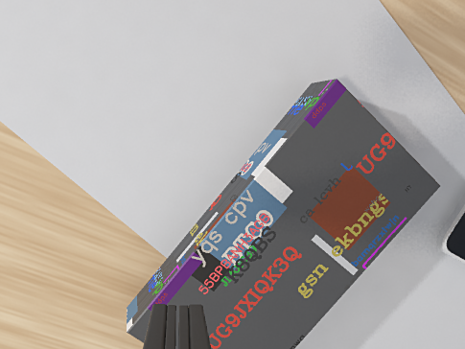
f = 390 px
How far am I from the box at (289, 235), measured at the fingertips? Measure in centimetres. Around 14.0 cm, I'd say.
How far into the scene is the surface at (262, 234), counting from the camera? Measure in centimetres. It's about 22.8 cm away.
Relative to the hand, does the surface at (262, 234) fall on the left or right? For the surface at (262, 234), it's right.
